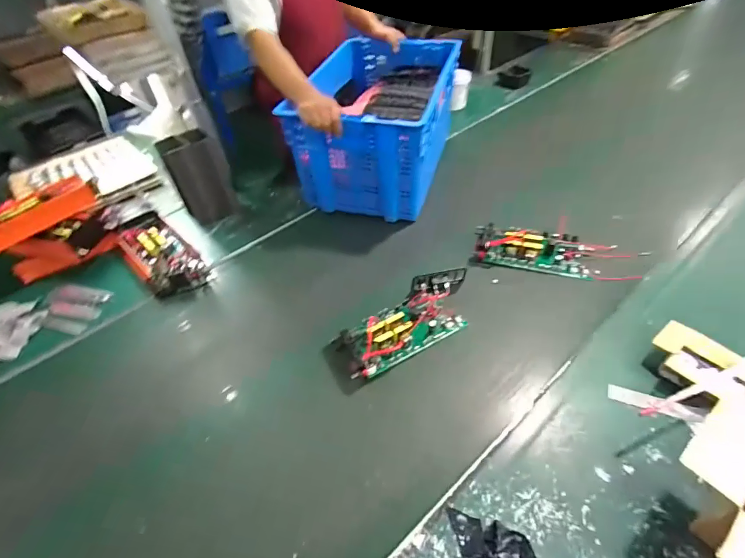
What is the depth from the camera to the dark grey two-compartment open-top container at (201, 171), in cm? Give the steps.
Opposite edges: (181, 133), (224, 218)
True span across the view ≈ 27.9 cm
Apparent span = sqrt((224 - 181)^2 + (218 - 133)^2) = 95 px
Focal length ≈ 400 px
Distance from the camera = focal length * true span / apparent span = 400 * 27.9 / 95 = 117.5 cm
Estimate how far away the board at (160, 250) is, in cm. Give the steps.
Opposite edges: (129, 221), (189, 290)
True span across the view ≈ 25.1 cm
Apparent span = sqrt((189 - 129)^2 + (290 - 221)^2) = 91 px
Distance from the camera = focal length * true span / apparent span = 400 * 25.1 / 91 = 110.3 cm
